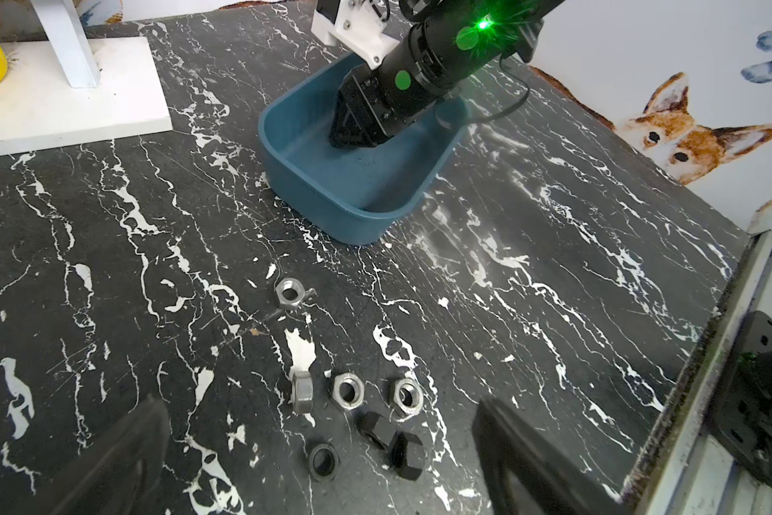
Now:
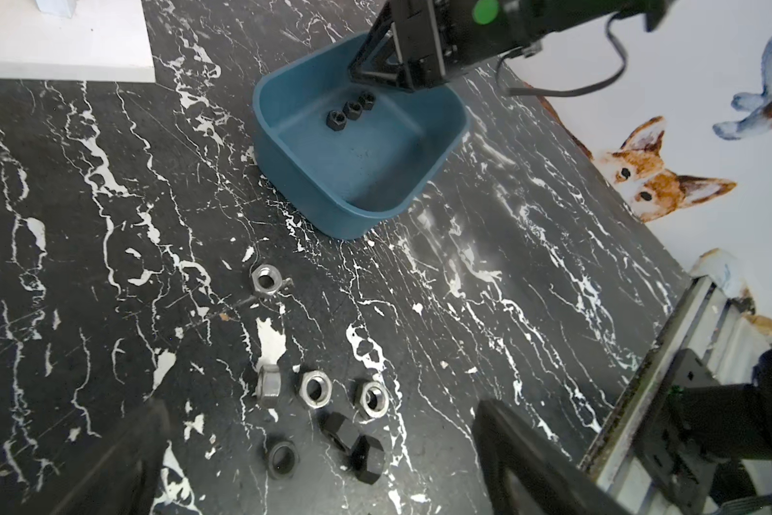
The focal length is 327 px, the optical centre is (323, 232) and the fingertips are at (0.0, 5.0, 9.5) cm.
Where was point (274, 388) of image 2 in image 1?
[307, 392]
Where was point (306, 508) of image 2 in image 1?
[352, 509]
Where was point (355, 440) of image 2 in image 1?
[392, 437]
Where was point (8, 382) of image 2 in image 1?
[71, 410]
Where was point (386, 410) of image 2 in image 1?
[421, 406]
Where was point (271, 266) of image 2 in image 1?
[293, 279]
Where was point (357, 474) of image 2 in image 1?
[399, 472]
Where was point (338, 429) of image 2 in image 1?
[373, 427]
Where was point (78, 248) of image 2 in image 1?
[120, 285]
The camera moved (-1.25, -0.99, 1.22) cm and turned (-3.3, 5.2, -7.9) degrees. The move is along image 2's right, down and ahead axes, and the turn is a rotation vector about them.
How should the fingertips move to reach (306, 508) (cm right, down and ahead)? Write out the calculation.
Same point in image 1: (352, 509)
Lens distortion: small
Corrected for the turn = (352, 509) rotated by (3.3, -5.2, 7.9) degrees = (286, 478)
Disparity in y = 478 − 508 = -30 px
Pixels from centre = 478 − 232 = 246 px
Depth = (focal length × move down − pixels from centre × move ahead) / disparity = (327 × (-0.99) − 246 × 1.22) / (-30) = (-323.73 − 300.12) / (-30) = -623.85 / (-30) = 20.8 cm
Right of the camera ≈ -1.1 cm
Down from the camera ≈ 16.5 cm
Offset = (right, down, depth) − fingertips = (-1.1, 16.5, 20.8) − (0.0, 5.0, 9.5) = (-1.1, 11.5, 11.3) cm
Between the fingers? no
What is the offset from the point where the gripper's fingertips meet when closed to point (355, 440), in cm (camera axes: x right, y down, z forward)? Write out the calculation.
Same point in image 1: (392, 437)
Lens distortion: small
Corrected for the turn = (392, 437) rotated by (3.3, -5.2, 7.9) degrees = (334, 415)
Disparity in y = 415 − 440 = -25 px
Pixels from centre = 415 − 232 = 183 px
Depth = (focal length × move down − pixels from centre × move ahead) / disparity = (327 × (-0.99) − 183 × 1.22) / (-25) = (-323.73 − 223.26) / (-25) = -546.99 / (-25) = 21.9 cm
Right of the camera ≈ 2.1 cm
Down from the camera ≈ 13.1 cm
Offset = (right, down, depth) − fingertips = (2.1, 13.1, 21.9) − (0.0, 5.0, 9.5) = (2.1, 8.1, 12.4) cm
Between the fingers? no
